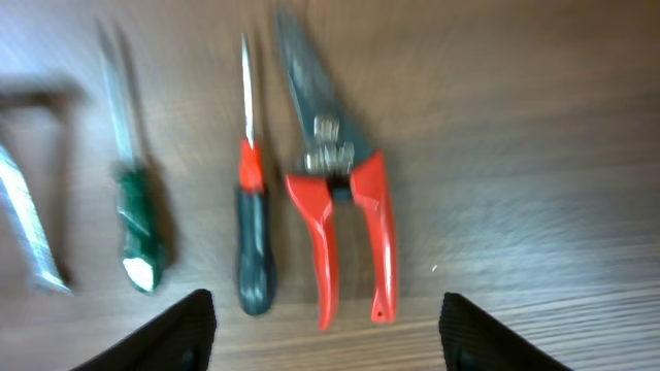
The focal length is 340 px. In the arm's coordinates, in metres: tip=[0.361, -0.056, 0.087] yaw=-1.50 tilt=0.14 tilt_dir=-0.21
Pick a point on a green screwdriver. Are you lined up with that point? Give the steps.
Green screwdriver: at (142, 253)
Spot straight below the gripper: (321, 209)
Gap right in the image ≈ -0.093 m
Gap up in the image ≈ -0.024 m
Image right, in the arm's axes = (cos(yaw), sin(yaw)) = (cos(-1.50), sin(-1.50)) = (0.071, -0.997)
Image up, in the arm's axes = (-sin(yaw), cos(yaw)) = (0.997, 0.071)
Move = gap right × image right + gap up × image up = -0.093 × (0.071, -0.997) + (-0.024) × (0.997, 0.071) = (-0.031, 0.091) m
New position = tip + move = (0.361, -0.056) + (-0.031, 0.091) = (0.330, 0.035) m
Distance to move = √((-0.031)² + 0.091²) = 0.096 m
Lined up (within 0.02 m)? 0.096 ≥ 0.02, so no
